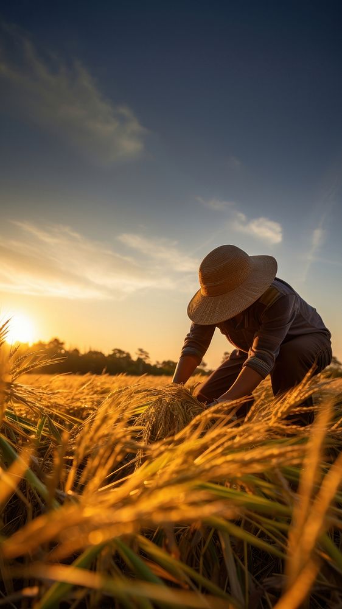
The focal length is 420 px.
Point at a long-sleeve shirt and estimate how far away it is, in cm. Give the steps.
Location: (261, 327)
Opposite edges: (181, 352), (316, 311)
Size in pixels = sqrt((316 - 181)^2 + (352 - 311)^2) = 141 px
Actual size ≈ 67.3 cm
Distance = focal length * actual size / size in pixels = 420 * 67.3 / 141 = 200.5 cm
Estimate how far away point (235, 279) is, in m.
1.93
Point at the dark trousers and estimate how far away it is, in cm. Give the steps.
Location: (281, 370)
Opposite edges: (195, 391), (331, 349)
Size in pixels = sqrt((331 - 195)^2 + (391 - 349)^2) = 142 px
Actual size ≈ 69.6 cm
Distance = focal length * actual size / size in pixels = 420 * 69.6 / 142 = 205.9 cm
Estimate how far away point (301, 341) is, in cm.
201.2
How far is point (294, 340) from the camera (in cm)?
202.1
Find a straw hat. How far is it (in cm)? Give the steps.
Location: (229, 284)
Opposite edges: (189, 316), (271, 256)
Size in pixels = sqrt((271 - 189)^2 + (316 - 256)^2) = 102 px
Actual size ≈ 47.4 cm
Distance = focal length * actual size / size in pixels = 420 * 47.4 / 102 = 195.2 cm
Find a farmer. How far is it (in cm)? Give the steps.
Location: (251, 328)
Opposite edges: (207, 255), (287, 389)
Size in pixels = sqrt((287 - 207)^2 + (389 - 255)^2) = 156 px
Actual size ≈ 73.8 cm
Distance = focal length * actual size / size in pixels = 420 * 73.8 / 156 = 198.7 cm
